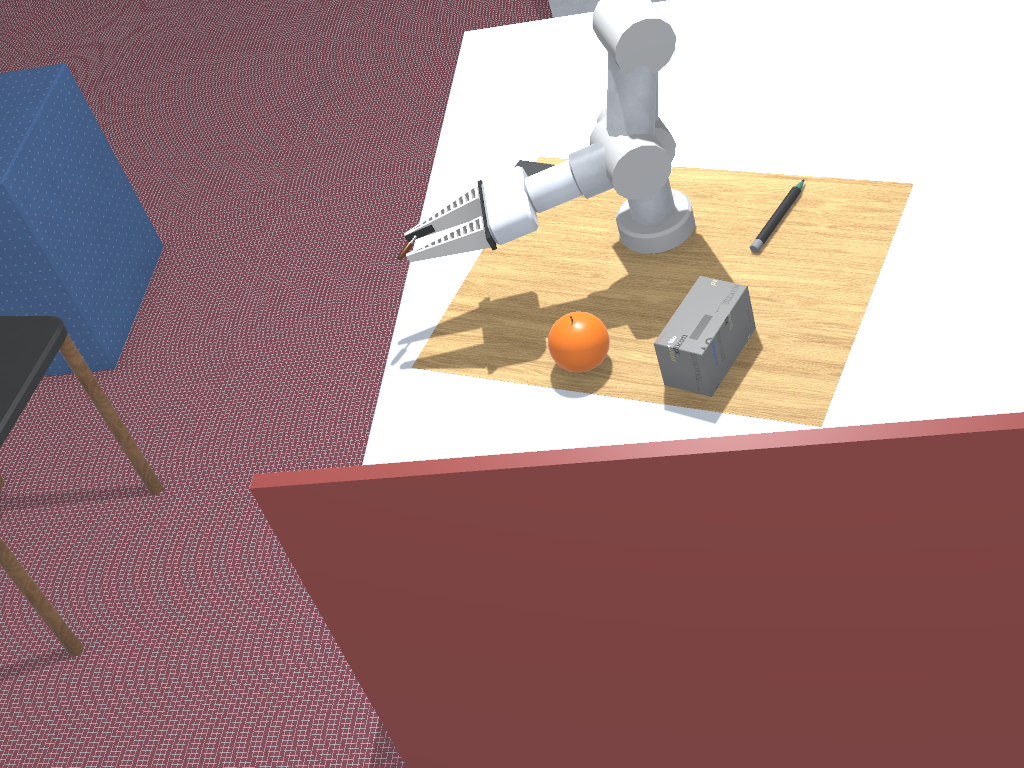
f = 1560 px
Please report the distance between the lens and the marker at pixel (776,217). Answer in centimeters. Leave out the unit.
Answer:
204
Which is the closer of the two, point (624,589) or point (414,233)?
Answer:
point (624,589)
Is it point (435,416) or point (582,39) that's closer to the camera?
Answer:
point (435,416)
